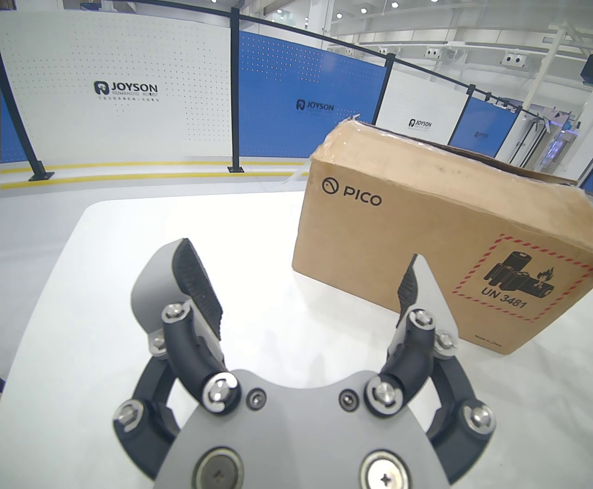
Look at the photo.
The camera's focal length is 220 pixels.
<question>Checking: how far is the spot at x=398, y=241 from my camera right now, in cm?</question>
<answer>23.8 cm.</answer>
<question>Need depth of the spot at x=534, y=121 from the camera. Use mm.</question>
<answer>3343 mm.</answer>
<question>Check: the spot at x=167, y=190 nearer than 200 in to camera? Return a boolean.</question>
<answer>True</answer>
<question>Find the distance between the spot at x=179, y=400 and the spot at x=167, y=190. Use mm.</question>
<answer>1875 mm.</answer>
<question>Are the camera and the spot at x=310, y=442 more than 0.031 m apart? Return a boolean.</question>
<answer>True</answer>
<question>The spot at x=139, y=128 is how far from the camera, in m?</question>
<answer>1.638 m.</answer>
